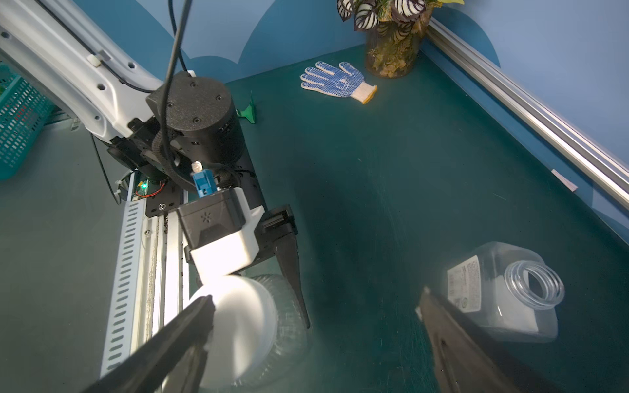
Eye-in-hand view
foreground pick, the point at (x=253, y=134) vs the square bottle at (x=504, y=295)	the square bottle at (x=504, y=295)
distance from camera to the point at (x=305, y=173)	49.0 cm
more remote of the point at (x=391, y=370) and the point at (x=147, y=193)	the point at (x=147, y=193)
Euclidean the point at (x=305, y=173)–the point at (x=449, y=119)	37.5 cm
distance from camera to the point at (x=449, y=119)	54.1 cm
